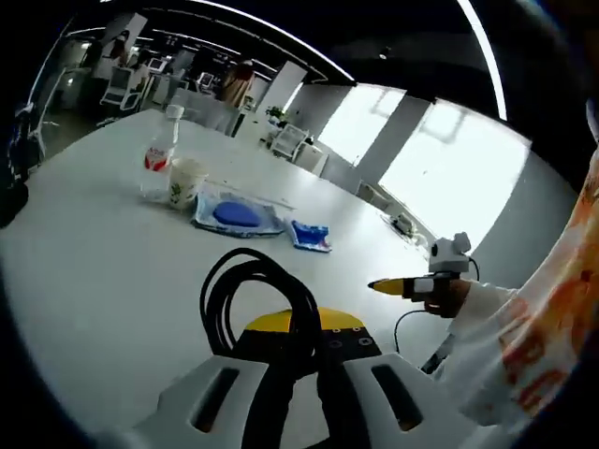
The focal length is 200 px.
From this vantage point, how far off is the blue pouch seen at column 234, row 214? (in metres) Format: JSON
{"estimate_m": 0.400}
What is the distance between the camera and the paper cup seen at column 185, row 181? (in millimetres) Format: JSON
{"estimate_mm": 292}
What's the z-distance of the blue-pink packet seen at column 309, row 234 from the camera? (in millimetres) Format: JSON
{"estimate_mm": 507}
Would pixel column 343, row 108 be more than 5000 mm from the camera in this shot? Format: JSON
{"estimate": false}
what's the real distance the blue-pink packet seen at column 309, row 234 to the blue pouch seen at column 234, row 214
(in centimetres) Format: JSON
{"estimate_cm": 19.8}
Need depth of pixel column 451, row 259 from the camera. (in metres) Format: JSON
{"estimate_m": 0.263}
